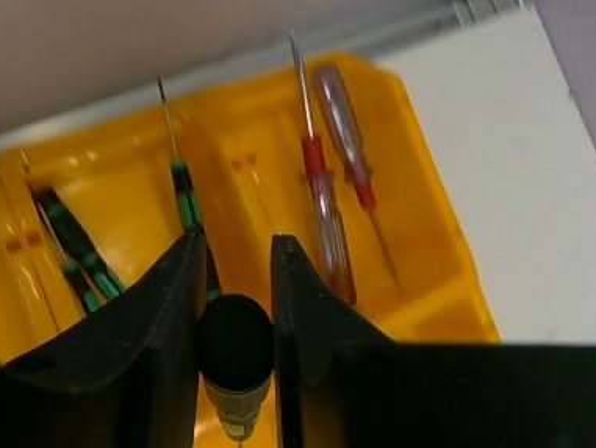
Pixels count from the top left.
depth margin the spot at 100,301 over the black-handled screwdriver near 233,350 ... 24.6 cm
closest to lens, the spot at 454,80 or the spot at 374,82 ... the spot at 374,82
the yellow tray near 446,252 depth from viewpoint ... 38.8 cm
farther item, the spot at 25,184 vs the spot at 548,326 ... the spot at 548,326
